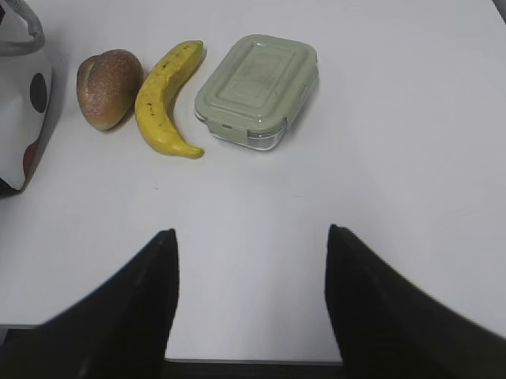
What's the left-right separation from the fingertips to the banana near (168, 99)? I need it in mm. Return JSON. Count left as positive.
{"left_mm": 95}

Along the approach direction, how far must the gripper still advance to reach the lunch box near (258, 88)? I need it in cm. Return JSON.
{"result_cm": 31.3}

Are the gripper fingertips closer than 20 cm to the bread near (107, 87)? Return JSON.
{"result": false}

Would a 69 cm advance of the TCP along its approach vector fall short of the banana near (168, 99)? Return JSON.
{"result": false}

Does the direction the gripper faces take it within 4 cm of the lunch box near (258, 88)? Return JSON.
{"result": true}

